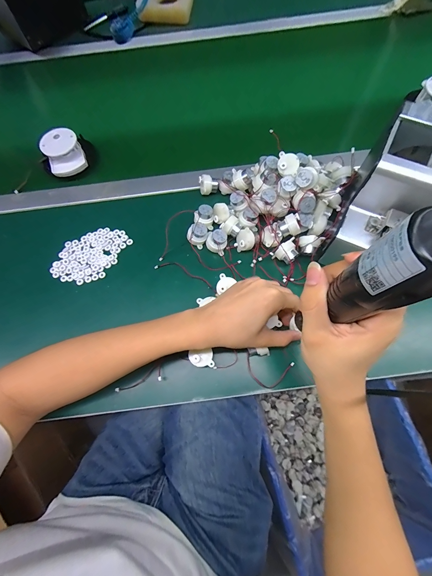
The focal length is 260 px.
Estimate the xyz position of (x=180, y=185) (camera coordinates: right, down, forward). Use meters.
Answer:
(-0.065, -0.186, 0.460)

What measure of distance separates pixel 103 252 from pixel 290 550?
0.797 metres

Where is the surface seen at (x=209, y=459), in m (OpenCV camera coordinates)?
(-0.010, 0.266, 0.394)

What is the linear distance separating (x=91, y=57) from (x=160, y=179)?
0.441 m

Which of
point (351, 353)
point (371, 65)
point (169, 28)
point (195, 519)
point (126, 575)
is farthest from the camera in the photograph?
point (371, 65)

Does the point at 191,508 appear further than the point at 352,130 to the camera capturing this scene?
No

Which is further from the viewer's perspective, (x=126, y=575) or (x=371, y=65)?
(x=371, y=65)

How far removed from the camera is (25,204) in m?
0.458

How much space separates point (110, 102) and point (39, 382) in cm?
76.9

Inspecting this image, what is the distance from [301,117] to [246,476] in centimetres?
97.2

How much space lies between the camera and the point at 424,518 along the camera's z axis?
2.318 feet

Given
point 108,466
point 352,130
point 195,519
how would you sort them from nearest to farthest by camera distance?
point 195,519 → point 108,466 → point 352,130

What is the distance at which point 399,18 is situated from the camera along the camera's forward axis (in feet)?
2.070

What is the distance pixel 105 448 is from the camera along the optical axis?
17.38 inches

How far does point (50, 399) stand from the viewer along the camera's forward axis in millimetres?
298

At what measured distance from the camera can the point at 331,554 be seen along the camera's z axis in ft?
0.789

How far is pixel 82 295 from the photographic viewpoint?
1.324ft

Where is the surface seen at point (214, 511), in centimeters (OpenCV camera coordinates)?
(-0.2, 33.0, 37.7)

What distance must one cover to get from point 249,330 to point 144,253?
221 millimetres

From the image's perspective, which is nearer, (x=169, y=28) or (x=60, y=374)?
(x=60, y=374)

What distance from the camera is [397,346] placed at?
17.44 inches

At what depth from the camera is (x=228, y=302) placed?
1.012 feet

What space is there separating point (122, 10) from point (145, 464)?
1078mm
